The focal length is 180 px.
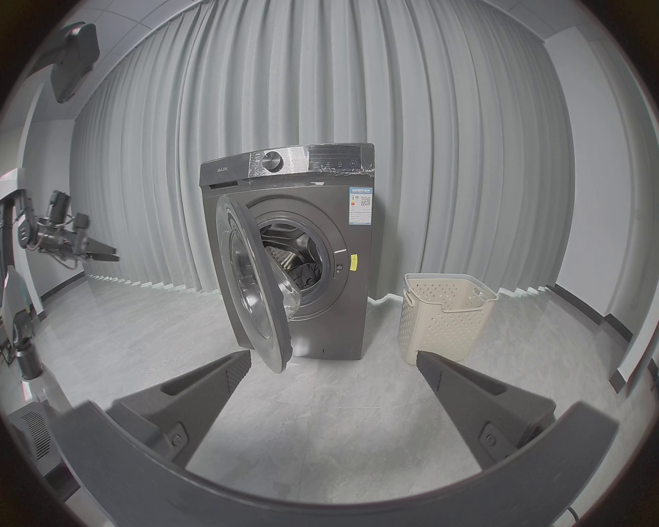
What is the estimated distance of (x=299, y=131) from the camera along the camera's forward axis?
0.902 m

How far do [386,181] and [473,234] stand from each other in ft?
2.400

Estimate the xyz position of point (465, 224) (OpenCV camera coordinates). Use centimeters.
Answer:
(92.1, -26.3, 100.9)

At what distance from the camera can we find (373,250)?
1099 millimetres

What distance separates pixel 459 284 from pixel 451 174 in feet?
2.206

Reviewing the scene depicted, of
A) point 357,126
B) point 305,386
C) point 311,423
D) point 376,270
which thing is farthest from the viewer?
point 376,270

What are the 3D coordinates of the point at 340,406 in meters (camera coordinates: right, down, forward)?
(0.042, 0.528, 0.543)

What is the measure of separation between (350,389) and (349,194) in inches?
27.98

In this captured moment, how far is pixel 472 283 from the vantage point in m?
0.725

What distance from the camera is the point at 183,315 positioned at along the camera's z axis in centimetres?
99.8

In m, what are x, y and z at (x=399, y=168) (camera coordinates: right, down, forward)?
(0.423, -0.571, 0.959)

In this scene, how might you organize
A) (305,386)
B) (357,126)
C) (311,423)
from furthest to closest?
1. (357,126)
2. (305,386)
3. (311,423)

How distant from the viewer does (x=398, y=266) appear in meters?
1.177

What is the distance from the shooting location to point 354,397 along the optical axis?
57.7 cm

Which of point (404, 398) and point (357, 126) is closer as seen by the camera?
point (404, 398)

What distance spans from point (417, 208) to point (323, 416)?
1.167m

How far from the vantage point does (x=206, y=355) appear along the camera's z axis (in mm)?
723

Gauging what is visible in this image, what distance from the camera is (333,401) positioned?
56.5 cm

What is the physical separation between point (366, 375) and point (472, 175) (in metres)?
1.307

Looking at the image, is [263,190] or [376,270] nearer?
[263,190]

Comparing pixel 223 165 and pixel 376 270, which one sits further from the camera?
pixel 376 270

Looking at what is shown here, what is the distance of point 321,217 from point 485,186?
3.961 ft

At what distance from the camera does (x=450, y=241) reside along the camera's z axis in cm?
106.7
